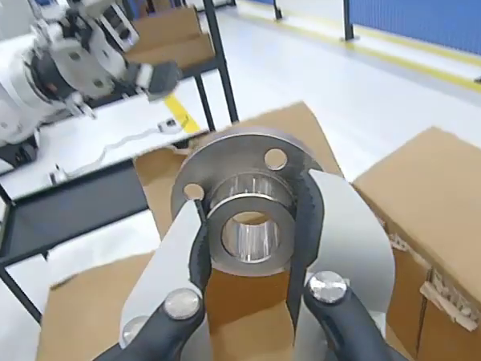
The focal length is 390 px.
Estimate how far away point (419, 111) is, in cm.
213.5
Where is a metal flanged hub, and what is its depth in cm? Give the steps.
Position in the image: (243, 176)
Opposite edges: (217, 268), (262, 129)
Span in the image = √((262 - 217)² + (268 - 129)²) = 146 px
Actual span ≈ 4.7 cm
Depth = focal length × actual span / span in the image = 390 × 4.7 / 146 = 12.6 cm
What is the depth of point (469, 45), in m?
2.32
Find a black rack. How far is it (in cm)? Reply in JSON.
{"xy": [40, 221], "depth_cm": 110.8}
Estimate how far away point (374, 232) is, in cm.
10.1
